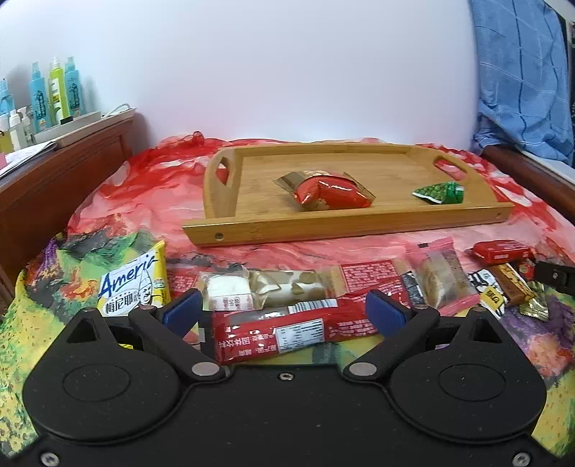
Query: Estimate the camera's range to the point at (338,112).
Result: 625 millimetres.
Query: Hey, which is nearer the camera, the point at (316,236) or the point at (194,97)?
Result: The point at (316,236).
Query: Say which is nearer to the lens: the point at (373,50) or the point at (274,291).
Result: The point at (274,291).
